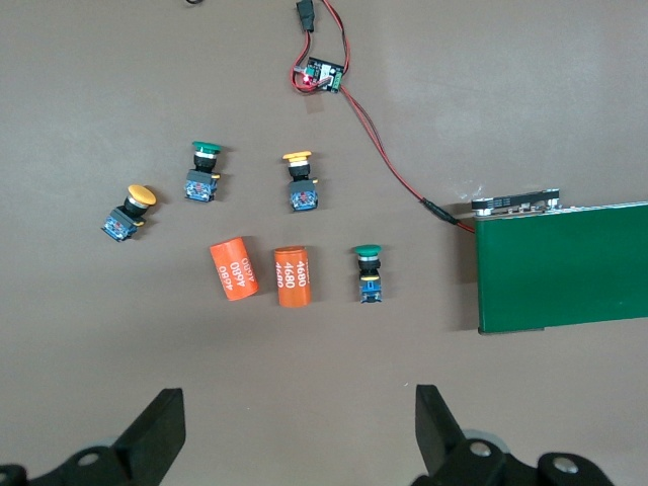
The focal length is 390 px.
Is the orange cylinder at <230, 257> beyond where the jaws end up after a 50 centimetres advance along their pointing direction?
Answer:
no
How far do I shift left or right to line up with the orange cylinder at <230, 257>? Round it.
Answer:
12 centimetres left
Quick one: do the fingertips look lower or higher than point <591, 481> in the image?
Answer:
higher
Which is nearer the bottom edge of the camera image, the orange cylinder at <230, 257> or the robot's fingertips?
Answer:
the robot's fingertips
